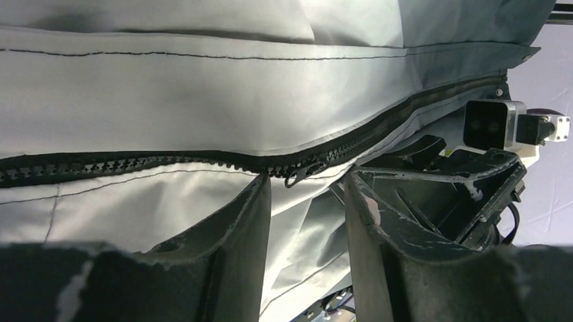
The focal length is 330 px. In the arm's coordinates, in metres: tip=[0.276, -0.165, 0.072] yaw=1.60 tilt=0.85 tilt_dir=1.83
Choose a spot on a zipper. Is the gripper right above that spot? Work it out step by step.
Zipper: pixel (23, 171)
Going straight down, the gripper lands at: (295, 171)
Offset right in the picture ~ -0.081 m
Offset up in the picture ~ 0.034 m
Picture right, in the arm's axes = (cos(yaw), sin(yaw)) = (cos(1.60), sin(1.60)) = (-0.029, 1.000)
Picture up, in the arm's axes = (-sin(yaw), cos(yaw)) = (-1.000, -0.029)
Move = offset right * picture right + offset up * picture up = -0.081 * (-0.029, 1.000) + 0.034 * (-1.000, -0.029) = (-0.032, -0.082) m
New position = tip + move = (0.276, -0.165) + (-0.032, -0.082) = (0.244, -0.247) m
Distance to move = sqrt((-0.032)**2 + (-0.082)**2) = 0.088 m
Lined up (within 0.02 m)? 0.088 >= 0.02, so no
